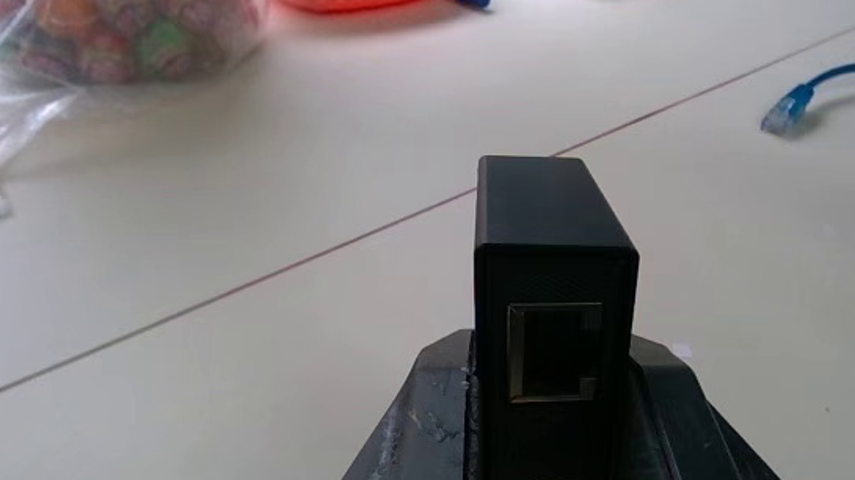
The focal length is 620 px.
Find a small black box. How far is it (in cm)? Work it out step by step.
Position in the image: (557, 259)
Edges: (477, 374), (626, 374)
Apparent span = 626 - 477 = 149 px
Physical span ~ 1.8 cm
Distance = focal length * physical span / apparent span = 620 * 1.8 / 149 = 7.5 cm
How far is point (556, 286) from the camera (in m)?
0.077
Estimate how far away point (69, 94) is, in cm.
26.6
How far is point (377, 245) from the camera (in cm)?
20.1
